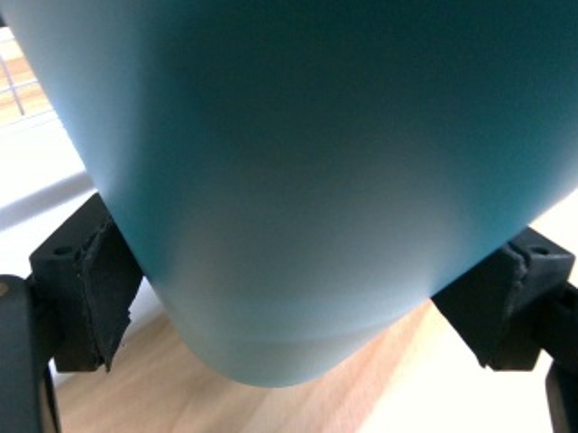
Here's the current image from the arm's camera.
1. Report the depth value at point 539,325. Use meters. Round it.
0.08 m
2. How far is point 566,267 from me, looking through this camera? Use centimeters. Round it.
8 cm
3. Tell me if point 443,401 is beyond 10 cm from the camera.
yes
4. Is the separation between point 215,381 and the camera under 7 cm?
no
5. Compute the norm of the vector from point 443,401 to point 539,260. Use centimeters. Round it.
13 cm
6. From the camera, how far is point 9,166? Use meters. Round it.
0.21 m
